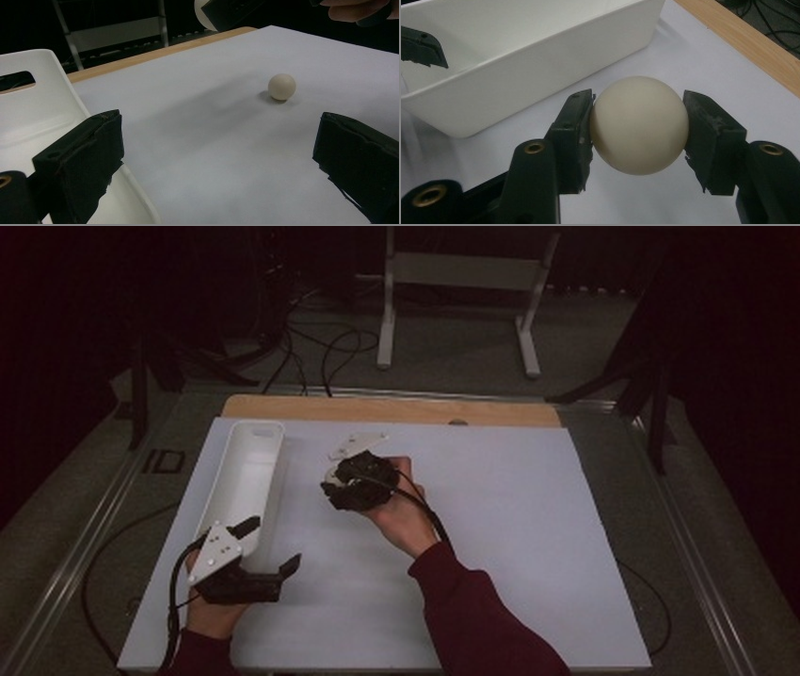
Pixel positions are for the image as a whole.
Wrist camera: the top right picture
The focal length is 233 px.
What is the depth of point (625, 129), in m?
0.077
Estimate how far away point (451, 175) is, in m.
0.216
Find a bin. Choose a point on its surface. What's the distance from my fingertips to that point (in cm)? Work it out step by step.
Where the fingertips would meet: at (632, 110), depth ≈ 11.2 cm
Bin: at (521, 37), depth ≈ 29.2 cm
Forward = object depth - fingertip depth = 29.2 - 11.2 = 18.0 cm
Right of the fingertips ≈ -12.6 cm
Down from the fingertips ≈ -8.1 cm
Distance = sqrt(forward^2 + right^2 + down^2) = sqrt(18.0^2 + (-12.6)^2 + (-8.1)^2) = 23.4 cm
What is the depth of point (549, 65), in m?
0.223
